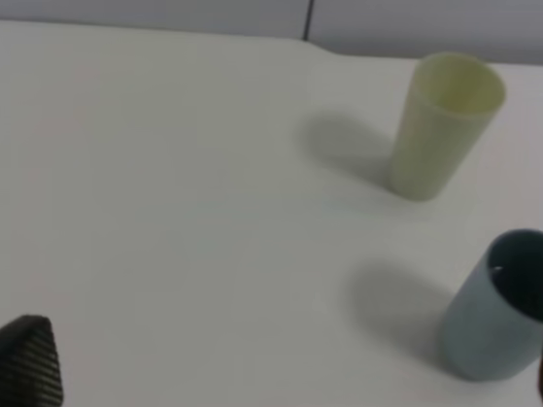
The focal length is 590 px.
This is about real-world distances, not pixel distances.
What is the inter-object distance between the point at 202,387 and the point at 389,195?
0.732ft

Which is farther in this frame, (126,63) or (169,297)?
(126,63)

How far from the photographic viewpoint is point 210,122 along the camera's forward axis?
1.753 ft

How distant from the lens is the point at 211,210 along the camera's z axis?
46.3 cm

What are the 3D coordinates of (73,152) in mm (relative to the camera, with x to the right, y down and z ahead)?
(-166, -43, 495)

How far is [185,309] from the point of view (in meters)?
0.401

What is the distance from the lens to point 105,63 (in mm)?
582

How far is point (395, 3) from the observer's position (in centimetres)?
61.0

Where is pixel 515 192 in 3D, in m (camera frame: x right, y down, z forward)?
(0.204, -0.009, 0.504)

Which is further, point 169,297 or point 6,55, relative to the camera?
point 6,55

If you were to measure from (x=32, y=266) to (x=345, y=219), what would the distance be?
23.5 centimetres

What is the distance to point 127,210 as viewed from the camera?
45.6 cm

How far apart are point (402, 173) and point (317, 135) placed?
0.298 feet

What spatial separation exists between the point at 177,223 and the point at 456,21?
377 mm

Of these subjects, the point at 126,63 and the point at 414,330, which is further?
the point at 126,63

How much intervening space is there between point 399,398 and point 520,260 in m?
0.115

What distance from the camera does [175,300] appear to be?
0.405 meters

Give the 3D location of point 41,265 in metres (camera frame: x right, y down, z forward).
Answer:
(-0.162, 0.044, 0.415)

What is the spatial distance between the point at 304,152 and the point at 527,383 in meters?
0.249

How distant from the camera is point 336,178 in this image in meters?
0.500

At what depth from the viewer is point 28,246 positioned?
426 millimetres
